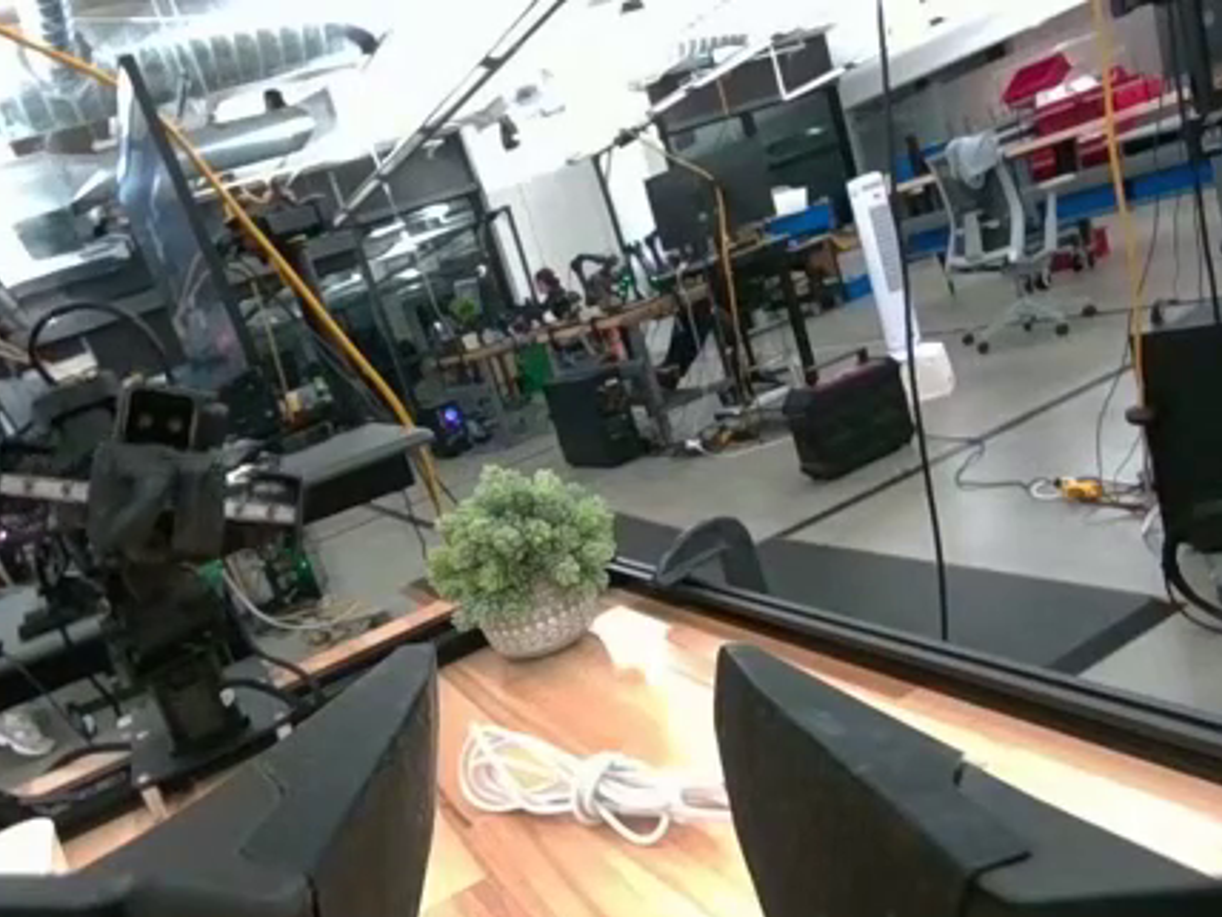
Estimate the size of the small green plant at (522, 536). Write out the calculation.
True size ≈ 14.5 cm
Edges: (429, 557), (613, 516)
Apparent size = sqrt((613 - 429)^2 + (557 - 516)^2) = 189 px
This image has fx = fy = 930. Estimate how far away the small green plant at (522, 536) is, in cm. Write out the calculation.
Depth = focal length * true size / apparent size = 930 * 14.5 / 189 = 71.3 cm
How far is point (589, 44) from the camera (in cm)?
518.8
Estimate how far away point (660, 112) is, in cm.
510.4
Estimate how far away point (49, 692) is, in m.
1.143
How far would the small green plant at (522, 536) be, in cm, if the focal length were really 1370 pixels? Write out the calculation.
Depth = focal length * true size / apparent size = 1370 * 14.5 / 189 = 105.1 cm
